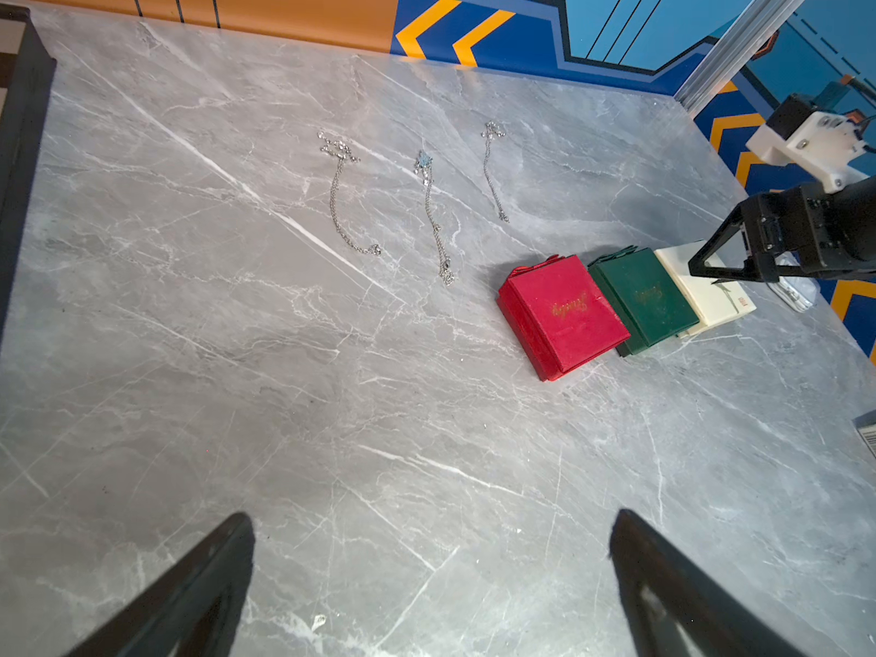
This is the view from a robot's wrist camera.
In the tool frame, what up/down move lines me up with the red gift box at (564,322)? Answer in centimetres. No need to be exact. It's 5 centimetres down in the gripper's frame.
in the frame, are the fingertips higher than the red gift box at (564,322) No.
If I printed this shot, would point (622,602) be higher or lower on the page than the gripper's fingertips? In the shot, point (622,602) appears lower than the gripper's fingertips.
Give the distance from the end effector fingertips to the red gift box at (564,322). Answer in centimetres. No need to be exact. 24 centimetres from the fingertips.
